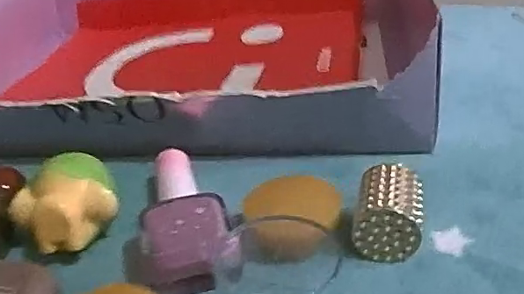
<question>If one person said the lilac nail polish bottle @ [184, 231] is left of the gold studded cylinder @ [389, 219] and another said the gold studded cylinder @ [389, 219] is left of the lilac nail polish bottle @ [184, 231], which claim would be wrong, the second claim or the first claim?</question>
<answer>the second claim</answer>
<question>Should a centred tool travel away from or towards the right side of the frame to grab the gold studded cylinder @ [389, 219]?</question>
<answer>towards</answer>
